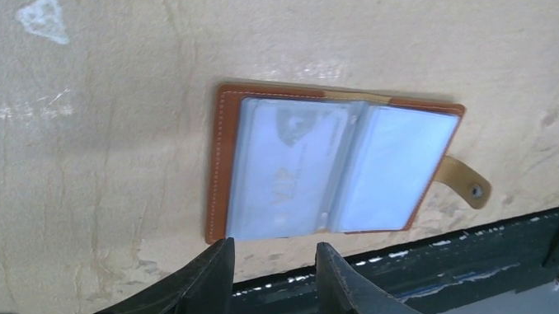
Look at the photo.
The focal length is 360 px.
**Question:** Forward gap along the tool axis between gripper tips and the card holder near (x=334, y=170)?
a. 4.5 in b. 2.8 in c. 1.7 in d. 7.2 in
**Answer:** b. 2.8 in

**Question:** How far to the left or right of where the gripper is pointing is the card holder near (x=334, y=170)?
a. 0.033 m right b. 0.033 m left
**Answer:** a. 0.033 m right

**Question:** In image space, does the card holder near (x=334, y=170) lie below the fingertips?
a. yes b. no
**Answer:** b. no

